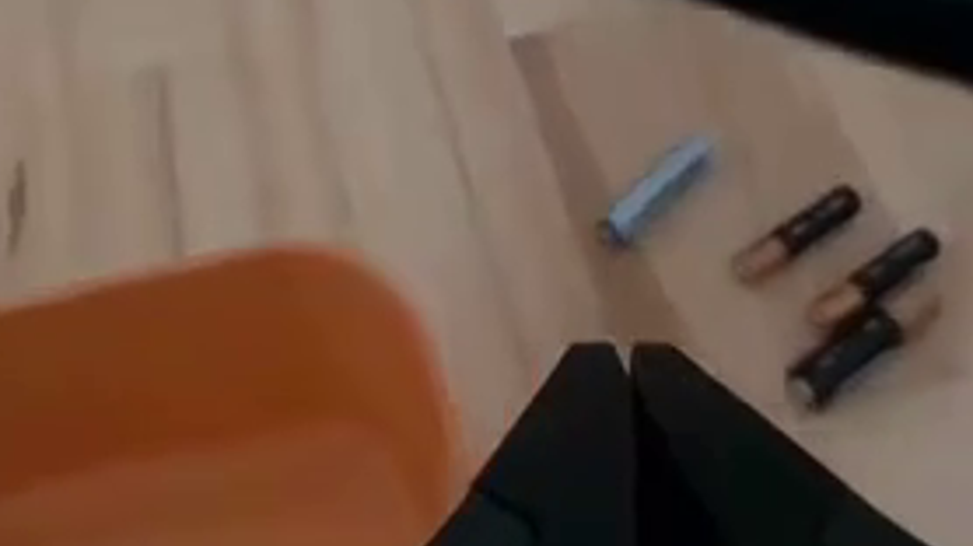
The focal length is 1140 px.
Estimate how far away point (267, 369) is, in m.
0.295
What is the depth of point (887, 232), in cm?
33.2
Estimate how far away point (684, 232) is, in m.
0.336
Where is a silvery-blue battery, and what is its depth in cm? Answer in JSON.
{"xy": [687, 159], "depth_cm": 34.3}
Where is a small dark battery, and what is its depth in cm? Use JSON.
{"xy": [827, 369], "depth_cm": 30.0}
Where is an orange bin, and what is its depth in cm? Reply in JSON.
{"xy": [148, 453], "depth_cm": 30.5}
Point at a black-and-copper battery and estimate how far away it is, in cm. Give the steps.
Pixel: (834, 208)
Edges: (736, 275), (855, 196)
Size in pixels = √((855 - 736)² + (275 - 196)²) = 143 px
Physical size ≈ 4.3 cm
Distance = focal length × physical size / size in pixels = 1140 × 4.3 / 143 = 34.3 cm
